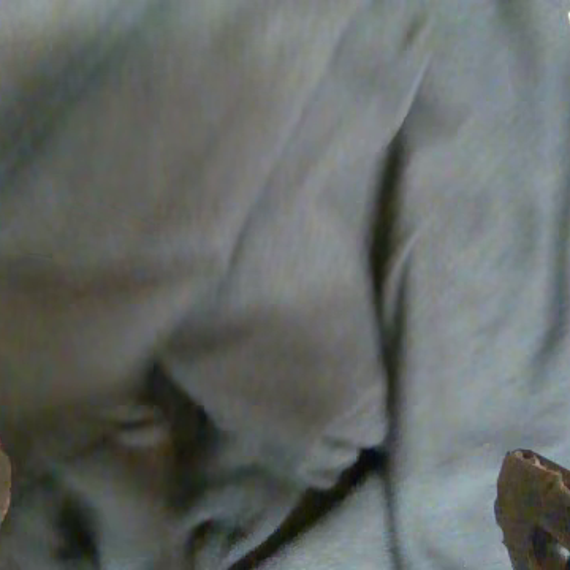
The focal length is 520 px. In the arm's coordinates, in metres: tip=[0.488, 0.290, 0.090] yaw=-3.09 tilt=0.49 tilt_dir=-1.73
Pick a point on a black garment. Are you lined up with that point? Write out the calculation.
Black garment: at (203, 243)
Spot straight below the gripper: (225, 385)
Offset right in the picture ≈ -0.008 m
Offset up in the picture ≈ 0.051 m
Picture right, in the arm's axes = (cos(yaw), sin(yaw)) = (cos(-3.09), sin(-3.09)) = (-0.999, -0.052)
Picture up, in the arm's axes = (-sin(yaw), cos(yaw)) = (0.052, -0.999)
Move = offset right * picture right + offset up * picture up = -0.008 * (-0.999, -0.052) + 0.051 * (0.052, -0.999) = (0.011, -0.051) m
Goal = tip + move = (0.488, 0.290) + (0.011, -0.051) = (0.499, 0.239) m
Distance to move = sqrt(0.011^2 + (-0.051)^2) = 0.052 m
Lined up (within 0.02 m)? 0.052 >= 0.02, so no
